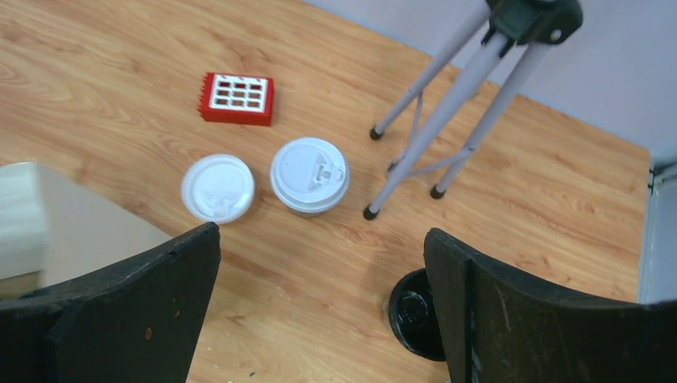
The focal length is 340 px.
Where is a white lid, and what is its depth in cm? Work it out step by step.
Location: (217, 187)
Edges: (181, 189), (254, 189)
Apparent size = 254 - 181 = 73 px
Physical size ≈ 9.3 cm
Distance from the camera = focal length · physical size / apparent size = 340 · 9.3 / 73 = 43.3 cm
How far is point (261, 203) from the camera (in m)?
0.47
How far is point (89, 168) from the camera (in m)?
0.46
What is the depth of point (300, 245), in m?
0.46
